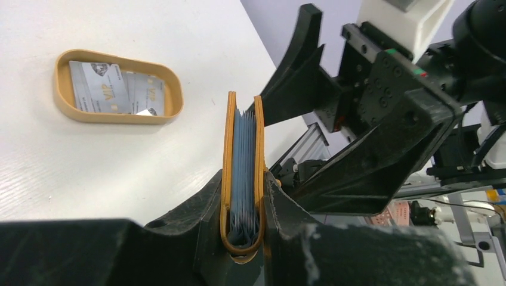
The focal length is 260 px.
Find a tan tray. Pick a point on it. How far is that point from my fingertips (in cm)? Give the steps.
Where the fingertips would meet: pixel (248, 174), depth ≈ 14.9 cm
Tan tray: pixel (155, 70), depth ≈ 47.1 cm
Ahead = object depth - fingertip depth = 47.1 - 14.9 = 32.2 cm
Right of the fingertips ≈ -18.0 cm
Down from the fingertips ≈ -15.6 cm
Distance = √(ahead² + right² + down²) = √(32.2² + (-18.0)² + (-15.6)²) = 40.1 cm
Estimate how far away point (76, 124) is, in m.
0.38
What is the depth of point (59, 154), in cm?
35.9
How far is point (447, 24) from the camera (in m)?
0.59
